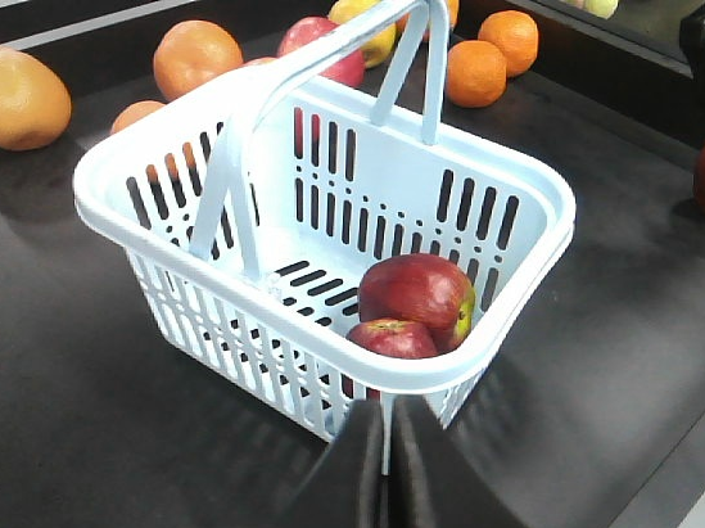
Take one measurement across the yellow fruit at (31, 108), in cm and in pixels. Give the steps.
Physical size: about 8.7 cm
Opposite edges: (31, 55), (31, 148)
Size in pixels = 148 - 55 = 93 px
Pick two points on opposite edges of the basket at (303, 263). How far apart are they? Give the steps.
Physical size: about 25.5 cm
Opposite edges: (179, 348), (483, 140)
Size in pixels = sqrt((483 - 179)^2 + (348 - 140)^2) = 368 px
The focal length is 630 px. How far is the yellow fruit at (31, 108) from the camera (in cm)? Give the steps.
Depth = focal length * physical size / size in pixels = 630 * 8.7 / 93 = 58.9 cm
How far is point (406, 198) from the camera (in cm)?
46.9
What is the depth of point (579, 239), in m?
0.586
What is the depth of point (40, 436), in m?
0.422
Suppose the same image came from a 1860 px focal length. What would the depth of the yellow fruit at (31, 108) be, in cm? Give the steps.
Depth = focal length * physical size / size in pixels = 1860 * 8.7 / 93 = 174.0 cm
